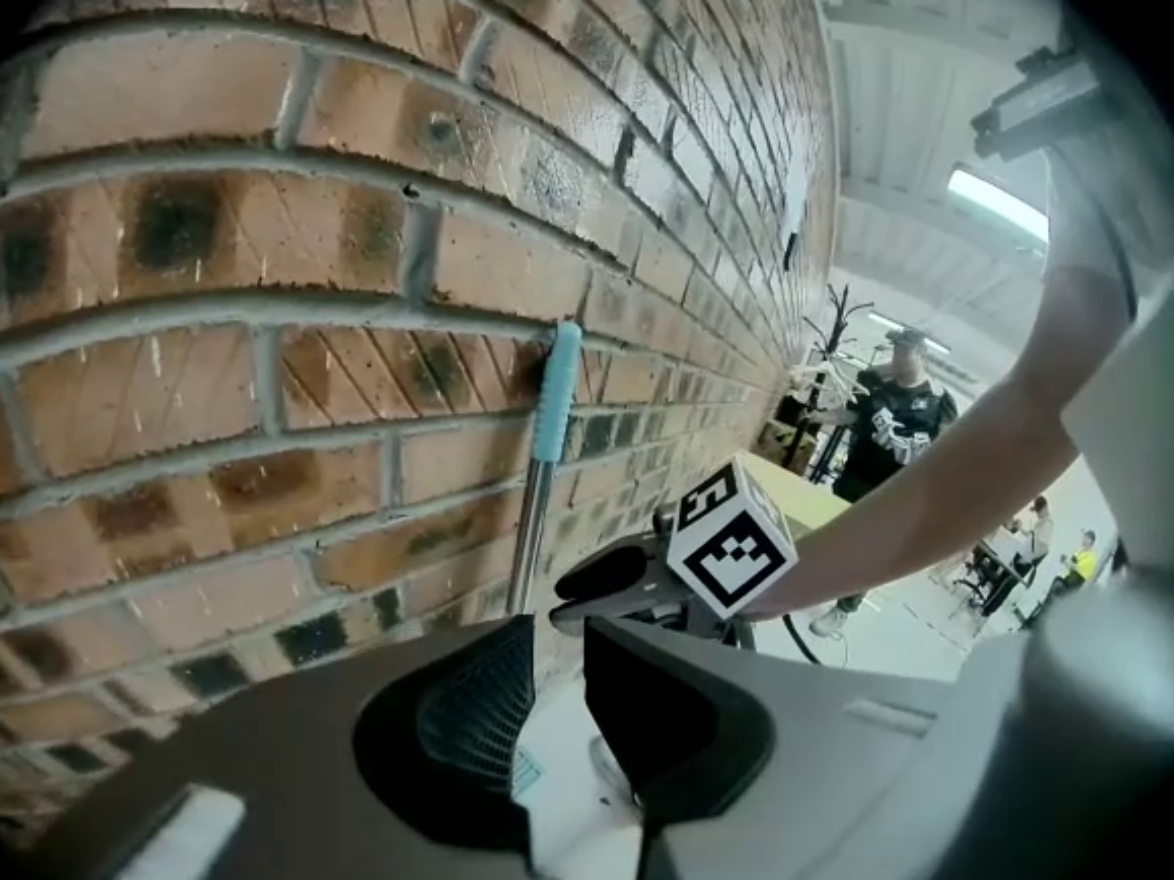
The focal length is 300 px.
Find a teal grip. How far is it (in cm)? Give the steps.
Position in the image: (560, 370)
Opposite edges: (543, 461), (570, 324)
Span in pixels = sqrt((570 - 543)**2 + (461 - 324)**2) = 140 px
Real span ~ 10.1 cm
Depth = focal length * real span / span in pixels = 300 * 10.1 / 140 = 21.6 cm
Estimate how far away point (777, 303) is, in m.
0.709
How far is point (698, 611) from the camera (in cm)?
19.6
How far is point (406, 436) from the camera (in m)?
0.166
